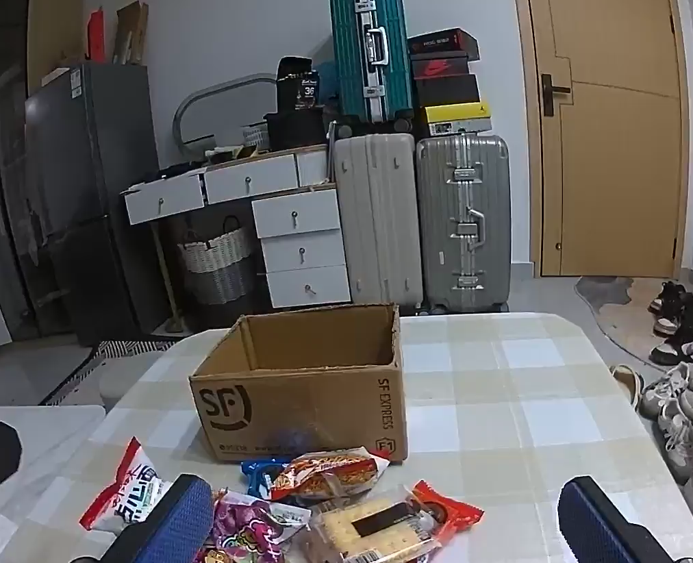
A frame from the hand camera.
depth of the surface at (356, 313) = 49.1 cm
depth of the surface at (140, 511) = 24.1 cm
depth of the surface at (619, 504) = 26.3 cm
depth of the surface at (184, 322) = 205.4 cm
